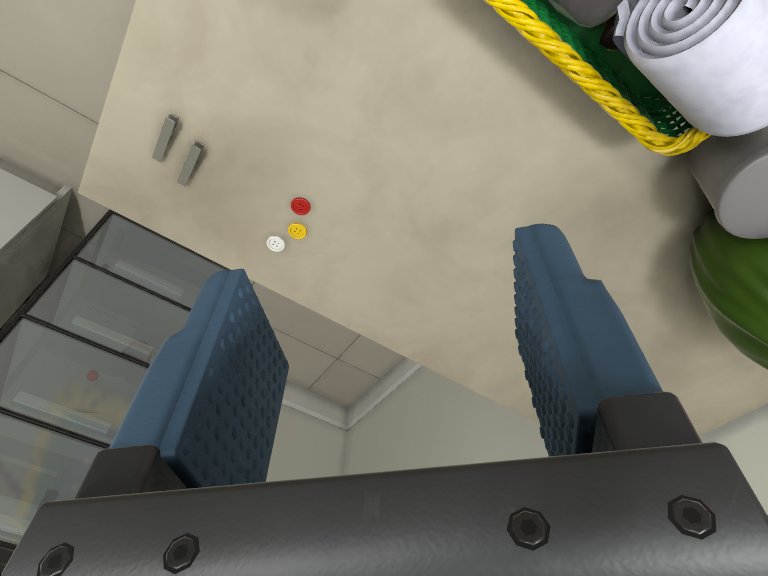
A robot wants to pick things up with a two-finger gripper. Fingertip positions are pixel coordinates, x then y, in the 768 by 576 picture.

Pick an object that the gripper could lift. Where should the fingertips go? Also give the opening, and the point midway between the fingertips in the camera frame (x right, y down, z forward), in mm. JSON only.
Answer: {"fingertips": [[149, 129], [180, 148]], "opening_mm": 32, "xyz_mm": [-214, -146, 484]}

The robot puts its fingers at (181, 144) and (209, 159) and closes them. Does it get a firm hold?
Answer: Yes

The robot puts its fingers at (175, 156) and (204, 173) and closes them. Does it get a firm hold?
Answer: Yes

